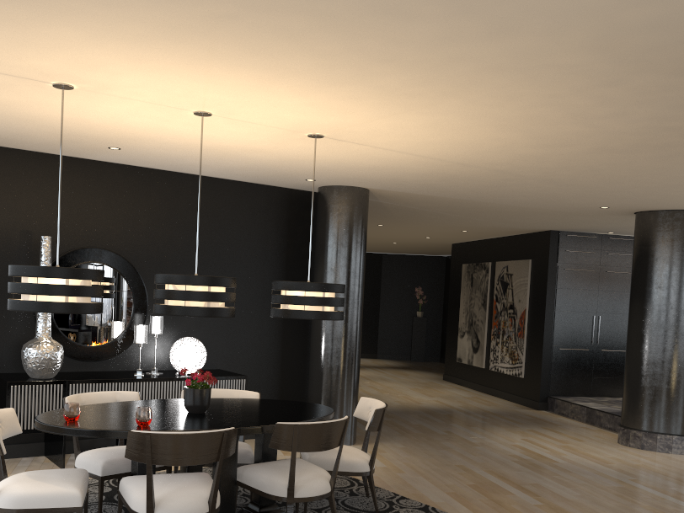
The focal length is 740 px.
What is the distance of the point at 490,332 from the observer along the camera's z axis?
1305 cm

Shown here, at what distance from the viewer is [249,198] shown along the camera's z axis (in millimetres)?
7897

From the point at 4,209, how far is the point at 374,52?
13.8 feet

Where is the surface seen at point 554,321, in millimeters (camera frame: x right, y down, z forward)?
(3216, 990, 11364)

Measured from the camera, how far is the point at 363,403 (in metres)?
5.77

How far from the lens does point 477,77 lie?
3922 millimetres

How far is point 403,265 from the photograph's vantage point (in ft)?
63.4

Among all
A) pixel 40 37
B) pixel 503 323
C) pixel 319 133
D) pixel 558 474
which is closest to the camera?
pixel 40 37

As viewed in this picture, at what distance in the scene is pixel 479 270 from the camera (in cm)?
1361

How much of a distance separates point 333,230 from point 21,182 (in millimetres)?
3049

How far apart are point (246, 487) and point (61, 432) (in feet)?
4.09

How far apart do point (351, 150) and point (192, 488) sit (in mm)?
2956

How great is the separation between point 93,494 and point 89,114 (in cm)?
274

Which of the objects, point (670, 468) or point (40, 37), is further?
point (670, 468)

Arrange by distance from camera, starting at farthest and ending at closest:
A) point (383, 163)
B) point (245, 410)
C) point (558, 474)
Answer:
1. point (558, 474)
2. point (383, 163)
3. point (245, 410)

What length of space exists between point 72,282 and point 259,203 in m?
3.89

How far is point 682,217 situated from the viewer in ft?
28.0

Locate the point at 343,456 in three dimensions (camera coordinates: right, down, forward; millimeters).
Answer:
(11, 1451, 5284)

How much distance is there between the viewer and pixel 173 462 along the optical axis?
397cm

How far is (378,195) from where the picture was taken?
335 inches

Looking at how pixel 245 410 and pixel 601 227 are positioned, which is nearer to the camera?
pixel 245 410

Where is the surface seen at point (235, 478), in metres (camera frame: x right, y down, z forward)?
(-0.69, 1.43, 4.68)

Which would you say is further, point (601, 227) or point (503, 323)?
point (503, 323)
